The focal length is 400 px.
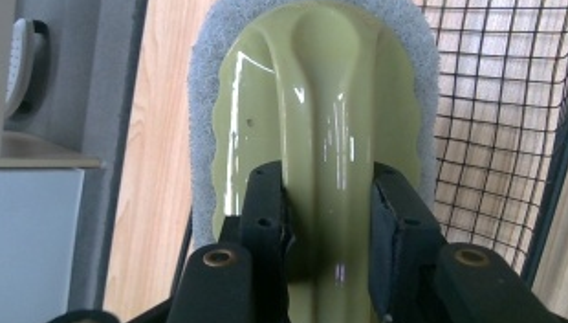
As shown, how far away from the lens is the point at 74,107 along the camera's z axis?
5.034 ft

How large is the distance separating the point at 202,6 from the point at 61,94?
1479 millimetres

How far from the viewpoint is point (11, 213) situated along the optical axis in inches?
47.02

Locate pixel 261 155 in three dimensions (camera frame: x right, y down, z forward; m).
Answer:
(-0.006, -0.002, 0.102)

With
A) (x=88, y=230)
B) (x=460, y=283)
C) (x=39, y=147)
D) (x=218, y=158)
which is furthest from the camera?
(x=39, y=147)

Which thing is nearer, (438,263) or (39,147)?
(438,263)

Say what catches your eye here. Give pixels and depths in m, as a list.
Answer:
- olive-green scrubber (316, 136): 0.089 m

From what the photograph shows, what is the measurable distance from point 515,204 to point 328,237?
7.13 inches

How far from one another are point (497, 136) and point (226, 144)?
18.5 centimetres

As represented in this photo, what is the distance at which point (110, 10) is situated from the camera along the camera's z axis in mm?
1411

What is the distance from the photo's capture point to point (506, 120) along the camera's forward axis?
227 mm

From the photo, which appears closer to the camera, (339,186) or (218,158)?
(339,186)

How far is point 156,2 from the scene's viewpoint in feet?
1.28

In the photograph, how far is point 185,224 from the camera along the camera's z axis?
1.205 ft

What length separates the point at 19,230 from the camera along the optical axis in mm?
1219

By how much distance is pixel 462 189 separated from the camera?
0.785 feet

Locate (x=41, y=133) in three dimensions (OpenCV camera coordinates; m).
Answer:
(-1.026, -0.120, 1.671)

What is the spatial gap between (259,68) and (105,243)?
1.51 metres
